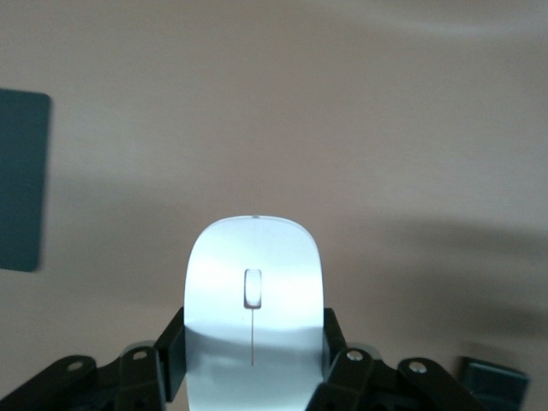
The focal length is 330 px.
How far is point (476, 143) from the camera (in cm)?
37.4
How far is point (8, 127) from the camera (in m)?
0.375
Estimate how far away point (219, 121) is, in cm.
37.5
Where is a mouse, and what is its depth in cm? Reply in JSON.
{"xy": [253, 314], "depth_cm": 14.1}
